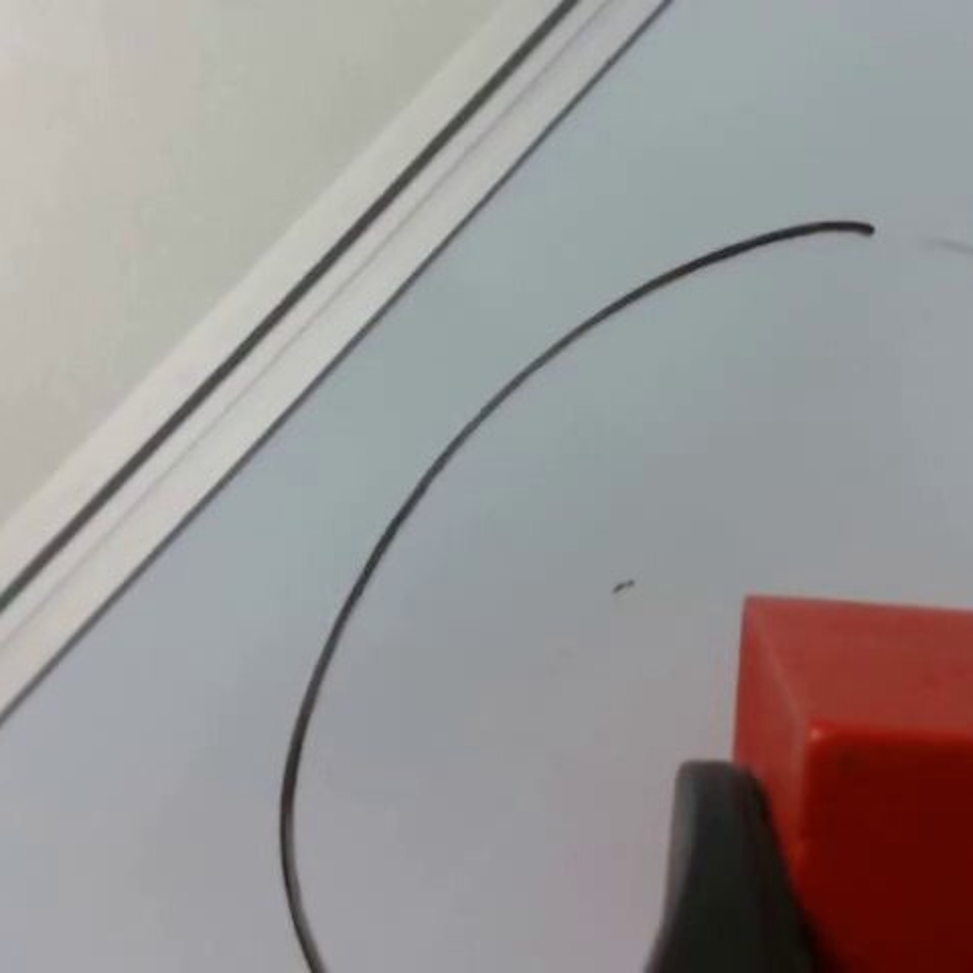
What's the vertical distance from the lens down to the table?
Approx. 16.6 centimetres
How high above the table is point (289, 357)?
Approx. 0.0 centimetres
